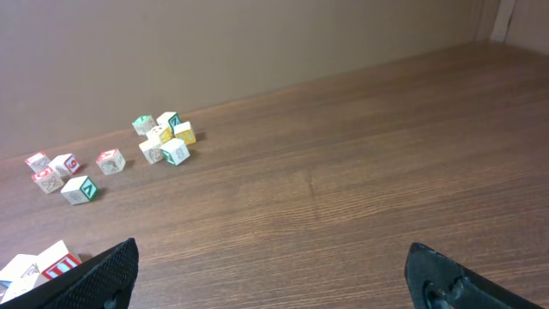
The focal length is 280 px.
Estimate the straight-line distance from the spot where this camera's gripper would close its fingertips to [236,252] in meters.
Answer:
0.214

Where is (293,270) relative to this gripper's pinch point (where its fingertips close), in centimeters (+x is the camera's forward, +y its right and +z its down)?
(16.9, 2.1, 7.6)

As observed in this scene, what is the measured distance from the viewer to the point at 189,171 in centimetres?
43.3

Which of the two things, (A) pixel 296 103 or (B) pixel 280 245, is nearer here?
(B) pixel 280 245

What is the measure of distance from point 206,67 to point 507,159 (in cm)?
51.1

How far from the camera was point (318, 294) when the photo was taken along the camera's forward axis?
241 millimetres

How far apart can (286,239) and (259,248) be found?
0.097 ft

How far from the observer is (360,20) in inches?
21.54

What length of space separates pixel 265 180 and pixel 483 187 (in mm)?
248

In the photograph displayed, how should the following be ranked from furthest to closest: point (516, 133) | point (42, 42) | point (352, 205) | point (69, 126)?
1. point (69, 126)
2. point (42, 42)
3. point (516, 133)
4. point (352, 205)

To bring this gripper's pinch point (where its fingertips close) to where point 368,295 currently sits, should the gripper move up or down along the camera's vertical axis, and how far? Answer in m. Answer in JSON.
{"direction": "down", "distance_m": 0.084}

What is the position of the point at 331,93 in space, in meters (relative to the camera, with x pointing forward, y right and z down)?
(0.541, 0.116, -0.118)

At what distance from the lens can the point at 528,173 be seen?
0.294 meters

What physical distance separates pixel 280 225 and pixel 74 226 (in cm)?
29.5

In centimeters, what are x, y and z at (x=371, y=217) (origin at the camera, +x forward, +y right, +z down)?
(29.3, 10.4, 6.7)

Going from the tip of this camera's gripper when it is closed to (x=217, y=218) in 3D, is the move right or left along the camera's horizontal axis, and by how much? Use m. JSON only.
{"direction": "left", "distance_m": 0.066}

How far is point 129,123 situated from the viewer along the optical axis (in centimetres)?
61.9

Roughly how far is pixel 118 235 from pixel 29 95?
424mm

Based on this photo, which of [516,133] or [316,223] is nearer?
[316,223]

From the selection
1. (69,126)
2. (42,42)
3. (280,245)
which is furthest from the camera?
(69,126)

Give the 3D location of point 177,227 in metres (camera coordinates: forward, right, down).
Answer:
(0.341, -0.116, 0.091)

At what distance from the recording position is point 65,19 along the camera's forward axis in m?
0.489

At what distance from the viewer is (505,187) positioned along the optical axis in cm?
28.6

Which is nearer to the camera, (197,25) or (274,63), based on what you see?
(197,25)

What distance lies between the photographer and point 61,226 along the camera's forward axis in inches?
15.37

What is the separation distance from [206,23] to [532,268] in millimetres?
558

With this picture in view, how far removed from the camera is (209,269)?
285 millimetres
